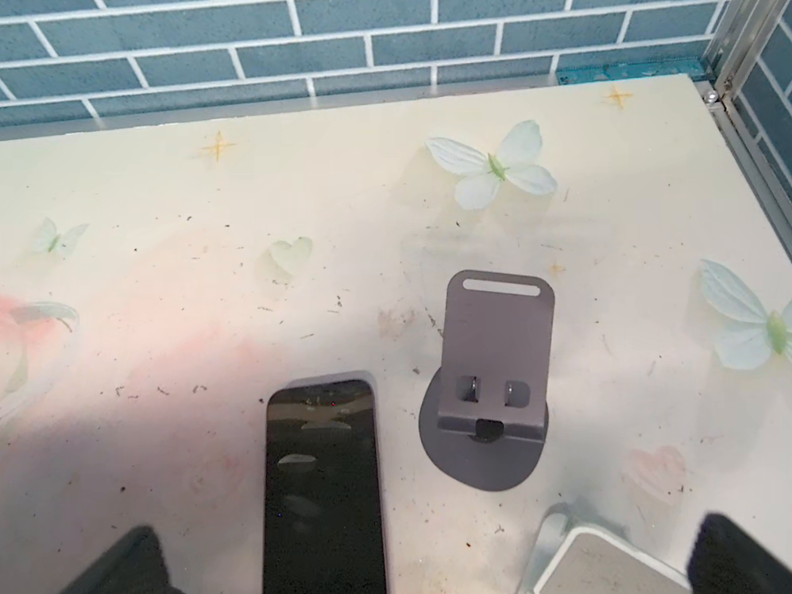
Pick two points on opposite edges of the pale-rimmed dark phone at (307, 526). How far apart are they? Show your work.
Actual size ≈ 7.0 cm
Opposite edges: (264, 526), (382, 526)
Apparent size = 382 - 264 = 118 px
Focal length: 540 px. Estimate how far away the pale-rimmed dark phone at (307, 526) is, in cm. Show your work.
Depth = focal length × actual size / apparent size = 540 × 7.0 / 118 = 32.0 cm
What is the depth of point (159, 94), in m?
0.534
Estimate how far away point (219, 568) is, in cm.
31.7
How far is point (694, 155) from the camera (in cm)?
47.6
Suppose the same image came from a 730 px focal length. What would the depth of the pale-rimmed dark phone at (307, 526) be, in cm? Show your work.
Depth = focal length × actual size / apparent size = 730 × 7.0 / 118 = 43.3 cm
